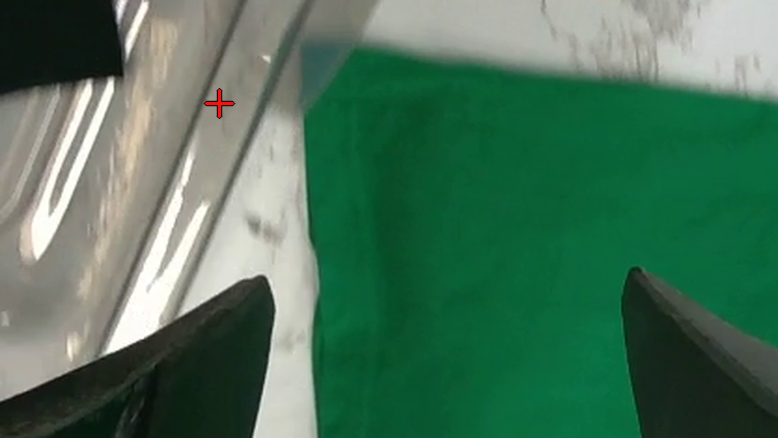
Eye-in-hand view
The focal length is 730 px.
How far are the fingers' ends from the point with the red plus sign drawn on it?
14.9 centimetres.
